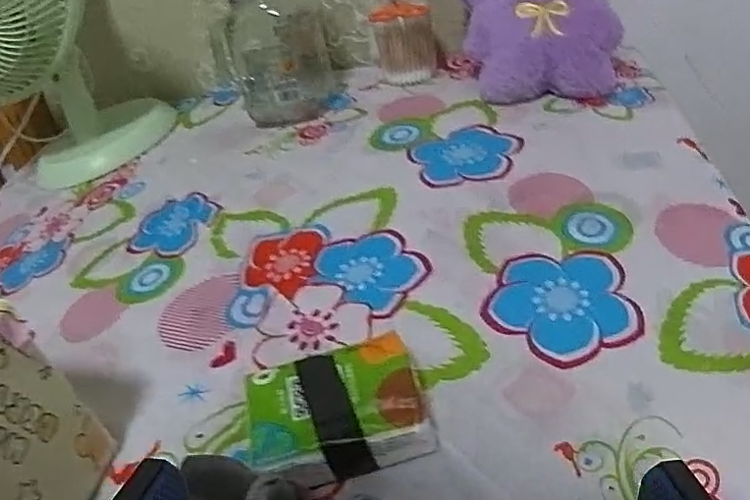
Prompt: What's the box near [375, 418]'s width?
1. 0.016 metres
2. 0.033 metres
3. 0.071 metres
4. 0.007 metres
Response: 3. 0.071 metres

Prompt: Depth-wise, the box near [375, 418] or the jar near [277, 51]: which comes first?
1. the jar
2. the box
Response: 2. the box

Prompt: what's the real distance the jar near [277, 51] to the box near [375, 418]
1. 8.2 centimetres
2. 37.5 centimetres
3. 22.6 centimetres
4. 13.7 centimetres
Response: 2. 37.5 centimetres

